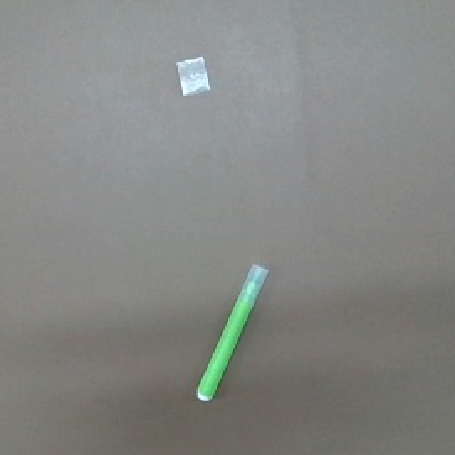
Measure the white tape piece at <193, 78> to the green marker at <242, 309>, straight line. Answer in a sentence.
The white tape piece at <193, 78> and the green marker at <242, 309> sit about 0.202 m from each other.
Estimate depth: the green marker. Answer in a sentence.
The distance from the camera to the green marker comes out to 0.564 m.
